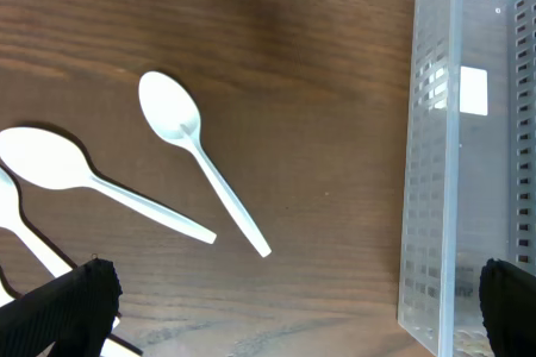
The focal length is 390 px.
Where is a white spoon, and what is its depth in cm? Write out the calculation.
Position in the image: (170, 112)
Edges: (145, 73), (266, 255)
Span in pixels = sqrt((266 - 145)^2 + (255 - 73)^2) = 219 px
Actual span ≈ 17.3 cm
Distance = focal length * actual span / span in pixels = 390 * 17.3 / 219 = 30.8 cm
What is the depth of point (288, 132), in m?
0.33
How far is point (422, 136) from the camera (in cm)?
31.7
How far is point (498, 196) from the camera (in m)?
0.35
